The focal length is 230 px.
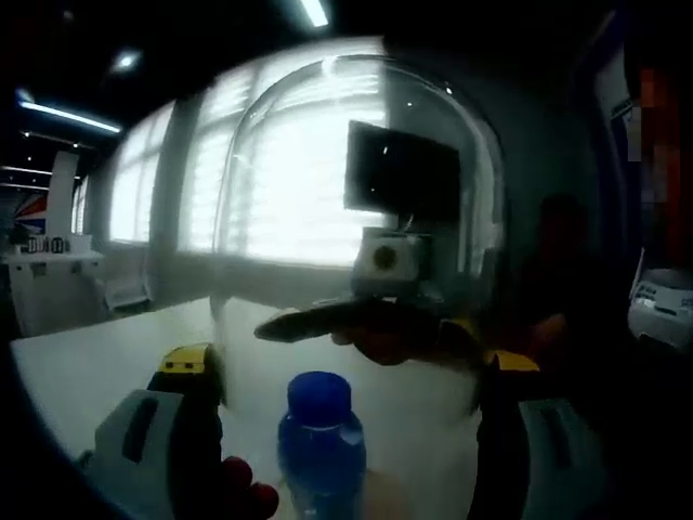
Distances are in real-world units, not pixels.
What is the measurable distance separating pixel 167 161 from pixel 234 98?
1.079 metres

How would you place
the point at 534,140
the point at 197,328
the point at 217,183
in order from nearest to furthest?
the point at 197,328, the point at 534,140, the point at 217,183

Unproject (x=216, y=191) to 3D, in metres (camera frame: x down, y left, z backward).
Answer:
(-0.471, 1.079, -1.552)

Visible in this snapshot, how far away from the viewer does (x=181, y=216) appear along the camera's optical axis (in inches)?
65.00

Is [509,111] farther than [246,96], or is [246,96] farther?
[246,96]

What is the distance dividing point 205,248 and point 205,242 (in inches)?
1.97

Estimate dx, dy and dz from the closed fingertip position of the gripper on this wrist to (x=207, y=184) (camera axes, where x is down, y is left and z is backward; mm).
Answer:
(-600, 1206, -1465)

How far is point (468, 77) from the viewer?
1139 mm

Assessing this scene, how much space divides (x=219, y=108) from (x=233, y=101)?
188 mm

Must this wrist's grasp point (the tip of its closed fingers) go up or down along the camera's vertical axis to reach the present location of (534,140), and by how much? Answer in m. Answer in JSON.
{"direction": "up", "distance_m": 0.773}

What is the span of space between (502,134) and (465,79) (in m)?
0.514

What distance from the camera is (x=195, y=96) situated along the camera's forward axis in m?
1.791

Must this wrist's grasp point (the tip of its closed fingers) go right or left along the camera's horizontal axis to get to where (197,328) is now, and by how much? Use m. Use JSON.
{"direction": "left", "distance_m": 0.519}

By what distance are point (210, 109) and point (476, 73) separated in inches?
96.41

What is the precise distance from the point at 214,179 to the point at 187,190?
1.298ft

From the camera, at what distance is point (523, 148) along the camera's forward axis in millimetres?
1039

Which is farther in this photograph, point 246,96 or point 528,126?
point 246,96

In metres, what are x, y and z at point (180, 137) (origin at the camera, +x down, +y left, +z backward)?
(-1.264, 1.912, -1.784)

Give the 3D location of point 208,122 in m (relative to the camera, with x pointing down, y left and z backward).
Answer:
(-1.258, 1.414, -1.676)

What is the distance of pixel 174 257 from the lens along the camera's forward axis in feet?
5.320

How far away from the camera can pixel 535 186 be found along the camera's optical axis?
1012 millimetres

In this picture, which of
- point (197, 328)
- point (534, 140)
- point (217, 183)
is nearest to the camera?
point (197, 328)

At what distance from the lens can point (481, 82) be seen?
111.2cm

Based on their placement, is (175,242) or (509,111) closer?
(509,111)

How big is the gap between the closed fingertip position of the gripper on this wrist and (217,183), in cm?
188.7

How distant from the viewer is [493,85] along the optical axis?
1088 mm

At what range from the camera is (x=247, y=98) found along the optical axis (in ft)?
5.157
